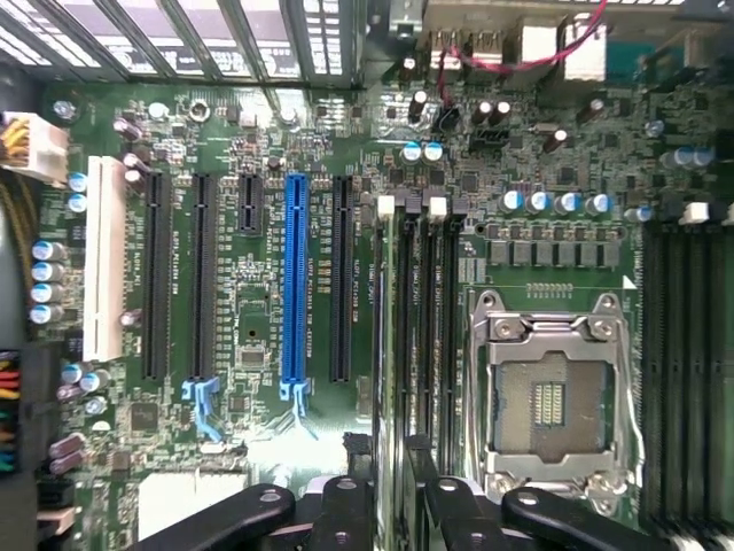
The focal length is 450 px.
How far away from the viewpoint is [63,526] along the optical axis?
0.193m

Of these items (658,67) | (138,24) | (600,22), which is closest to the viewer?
(138,24)

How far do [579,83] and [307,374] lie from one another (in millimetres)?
169

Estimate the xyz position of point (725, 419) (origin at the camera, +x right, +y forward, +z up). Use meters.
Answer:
(0.168, 0.209, -0.065)

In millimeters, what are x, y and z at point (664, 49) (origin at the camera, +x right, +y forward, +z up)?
(133, 198, 102)

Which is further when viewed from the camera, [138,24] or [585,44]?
[585,44]

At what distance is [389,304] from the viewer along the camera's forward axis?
0.203 meters

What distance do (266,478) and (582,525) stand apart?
0.146 m

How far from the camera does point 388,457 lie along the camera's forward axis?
7.92 inches

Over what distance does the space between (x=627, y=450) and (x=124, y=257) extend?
24.4cm

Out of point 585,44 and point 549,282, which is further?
point 549,282

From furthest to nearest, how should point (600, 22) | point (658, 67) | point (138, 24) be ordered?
1. point (658, 67)
2. point (600, 22)
3. point (138, 24)

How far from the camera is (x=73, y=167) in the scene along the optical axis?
0.201 meters

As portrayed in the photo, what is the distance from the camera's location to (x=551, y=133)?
209 mm

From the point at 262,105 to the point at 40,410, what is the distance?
0.160 metres

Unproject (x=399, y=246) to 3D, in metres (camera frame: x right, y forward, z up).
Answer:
(0.015, 0.204, 0.016)

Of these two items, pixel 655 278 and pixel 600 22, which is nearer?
pixel 600 22

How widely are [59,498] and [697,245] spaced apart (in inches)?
12.13

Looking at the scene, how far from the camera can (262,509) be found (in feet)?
0.310

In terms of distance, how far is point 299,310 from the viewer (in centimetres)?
19.7

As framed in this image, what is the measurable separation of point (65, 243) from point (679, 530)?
0.992 feet

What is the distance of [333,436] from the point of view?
203mm

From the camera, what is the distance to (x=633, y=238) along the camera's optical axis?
0.690 feet
